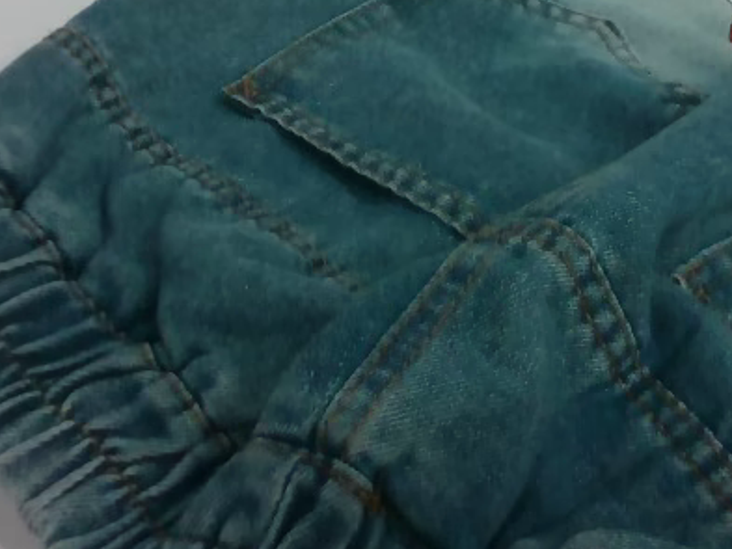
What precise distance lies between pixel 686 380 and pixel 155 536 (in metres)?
0.127

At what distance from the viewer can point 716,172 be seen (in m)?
0.316

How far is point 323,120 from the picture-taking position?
12.94 inches

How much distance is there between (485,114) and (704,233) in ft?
0.260

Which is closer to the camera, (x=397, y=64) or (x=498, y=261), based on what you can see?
(x=498, y=261)

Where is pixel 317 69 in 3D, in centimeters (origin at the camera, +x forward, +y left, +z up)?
(34.4, 1.5, 6.3)

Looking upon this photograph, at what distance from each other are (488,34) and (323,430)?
0.191 meters

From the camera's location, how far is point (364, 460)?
0.768 feet

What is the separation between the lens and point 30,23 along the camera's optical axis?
0.366 meters

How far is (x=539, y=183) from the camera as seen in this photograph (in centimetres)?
32.6

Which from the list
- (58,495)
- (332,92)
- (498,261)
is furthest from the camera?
(332,92)

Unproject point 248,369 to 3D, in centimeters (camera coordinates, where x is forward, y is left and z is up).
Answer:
(26.1, 2.7, -2.2)

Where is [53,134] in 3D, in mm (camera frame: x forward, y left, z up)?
(285, 78, 35)

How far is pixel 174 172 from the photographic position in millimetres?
298

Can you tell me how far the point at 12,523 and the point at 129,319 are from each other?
0.051 m

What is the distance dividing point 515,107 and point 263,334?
0.134 metres

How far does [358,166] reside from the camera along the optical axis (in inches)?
12.48

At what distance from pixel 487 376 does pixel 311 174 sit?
90 millimetres

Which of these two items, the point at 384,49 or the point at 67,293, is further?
the point at 384,49

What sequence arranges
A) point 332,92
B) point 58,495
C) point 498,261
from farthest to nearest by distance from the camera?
1. point 332,92
2. point 498,261
3. point 58,495

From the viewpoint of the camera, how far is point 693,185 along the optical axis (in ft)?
1.016

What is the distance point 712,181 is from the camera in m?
0.313

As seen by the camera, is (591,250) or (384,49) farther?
(384,49)
